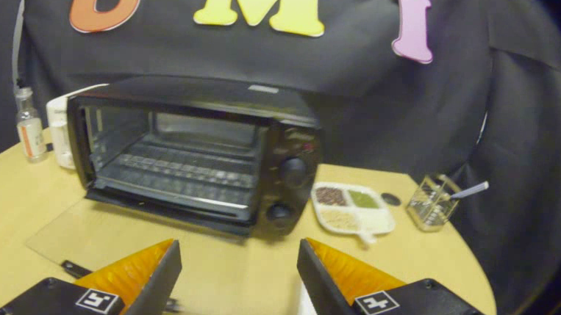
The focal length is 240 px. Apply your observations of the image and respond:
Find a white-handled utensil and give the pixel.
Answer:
(470, 190)

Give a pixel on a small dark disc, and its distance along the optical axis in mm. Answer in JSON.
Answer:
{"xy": [391, 199], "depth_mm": 493}

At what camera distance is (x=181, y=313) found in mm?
182

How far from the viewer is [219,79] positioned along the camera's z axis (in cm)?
58.8

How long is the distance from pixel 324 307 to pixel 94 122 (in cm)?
37.5

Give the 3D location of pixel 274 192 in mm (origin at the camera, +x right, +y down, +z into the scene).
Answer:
(-6, 48, 284)

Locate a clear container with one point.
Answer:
(431, 202)

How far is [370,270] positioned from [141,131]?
0.488 metres

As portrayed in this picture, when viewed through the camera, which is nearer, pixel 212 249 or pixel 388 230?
pixel 212 249

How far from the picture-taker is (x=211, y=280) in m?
0.242

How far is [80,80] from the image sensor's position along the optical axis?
490mm

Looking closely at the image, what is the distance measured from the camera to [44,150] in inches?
13.26

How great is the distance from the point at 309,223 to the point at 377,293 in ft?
1.051

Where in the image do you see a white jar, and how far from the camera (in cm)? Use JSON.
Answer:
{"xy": [62, 134], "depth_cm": 29.6}

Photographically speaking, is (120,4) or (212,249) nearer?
(212,249)

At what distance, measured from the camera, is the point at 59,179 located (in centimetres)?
31.4

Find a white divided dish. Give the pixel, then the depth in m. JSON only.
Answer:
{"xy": [353, 208], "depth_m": 0.417}

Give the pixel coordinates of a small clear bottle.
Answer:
(29, 134)

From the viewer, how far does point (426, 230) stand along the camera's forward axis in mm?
403

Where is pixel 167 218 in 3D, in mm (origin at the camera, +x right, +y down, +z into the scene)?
(-173, 112, 328)

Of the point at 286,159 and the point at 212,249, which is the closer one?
the point at 286,159

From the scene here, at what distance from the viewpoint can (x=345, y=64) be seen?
0.598 meters

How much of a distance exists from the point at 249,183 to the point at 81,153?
0.284m
